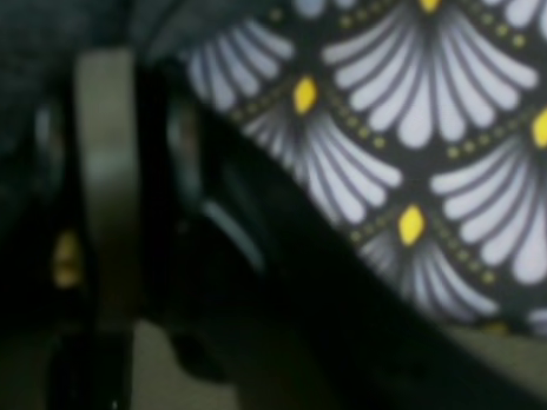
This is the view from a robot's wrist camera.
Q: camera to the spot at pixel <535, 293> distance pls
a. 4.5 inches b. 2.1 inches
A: a.
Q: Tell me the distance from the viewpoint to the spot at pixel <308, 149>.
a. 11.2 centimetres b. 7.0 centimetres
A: a.
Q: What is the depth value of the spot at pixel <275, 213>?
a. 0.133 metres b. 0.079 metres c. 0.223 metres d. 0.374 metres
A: b.
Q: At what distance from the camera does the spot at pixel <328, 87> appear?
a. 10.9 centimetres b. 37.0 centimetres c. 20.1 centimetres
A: a.
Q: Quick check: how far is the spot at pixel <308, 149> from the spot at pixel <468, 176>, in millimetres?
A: 25 millimetres
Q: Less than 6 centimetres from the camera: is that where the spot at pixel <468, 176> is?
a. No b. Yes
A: a.
